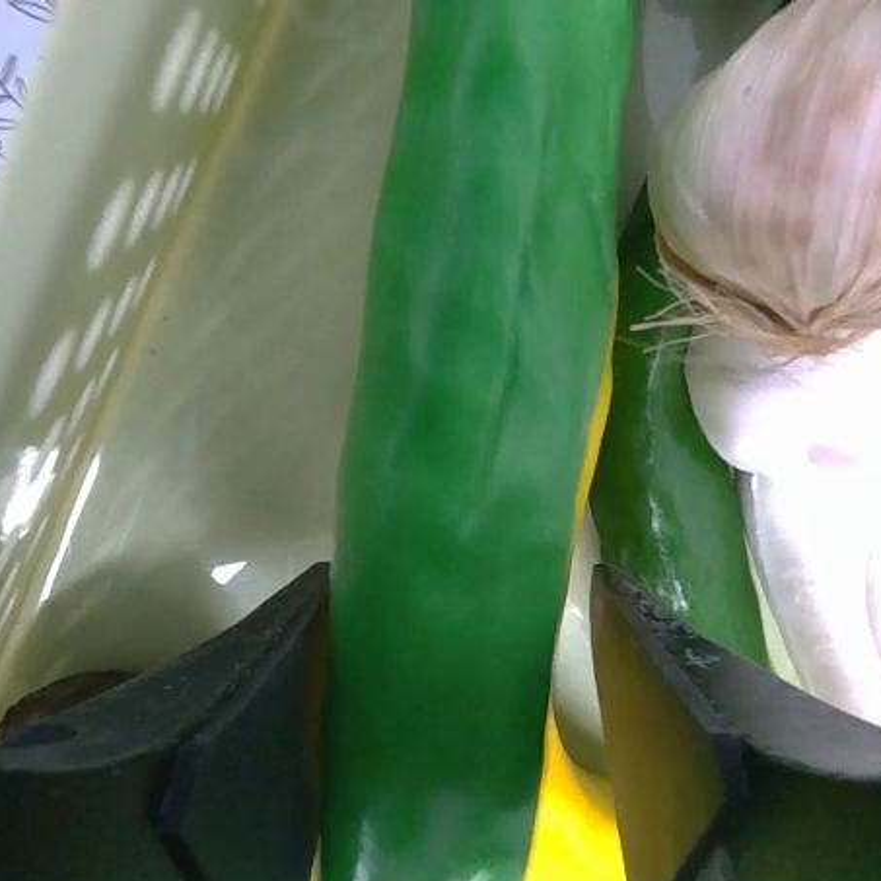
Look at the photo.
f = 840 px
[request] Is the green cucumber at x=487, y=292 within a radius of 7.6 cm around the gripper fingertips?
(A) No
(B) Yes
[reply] B
